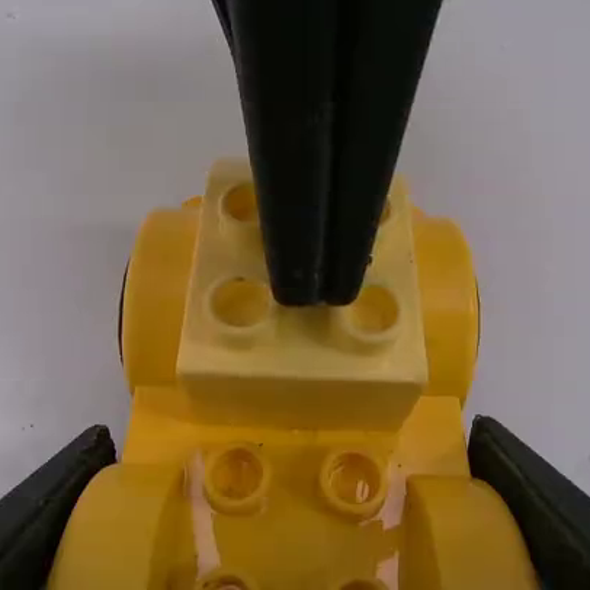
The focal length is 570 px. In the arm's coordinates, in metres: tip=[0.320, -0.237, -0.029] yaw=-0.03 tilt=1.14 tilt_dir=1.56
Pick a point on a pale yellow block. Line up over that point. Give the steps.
Pale yellow block: pixel (302, 393)
Spot straight below the gripper: (290, 452)
Gap right in the picture ≈ 0.002 m
Gap up in the picture ≈ 0.000 m
Picture right, in the arm's axes = (cos(yaw), sin(yaw)) = (cos(-0.03), sin(-0.03)) = (1.000, -0.030)
Picture up, in the arm's axes = (-sin(yaw), cos(yaw)) = (0.030, 1.000)
Move = gap right × picture right + gap up × picture up = 0.002 × (1.000, -0.030) + 0.000 × (0.030, 1.000) = (0.002, 0.000) m
Goal = tip + move = (0.320, -0.237) + (0.002, 0.000) = (0.322, -0.237) m
Length of the move = √(0.002² + 0.000²) = 0.002 m
Lined up before moving (within 0.02 m)? 0.002 < 0.02, so yes
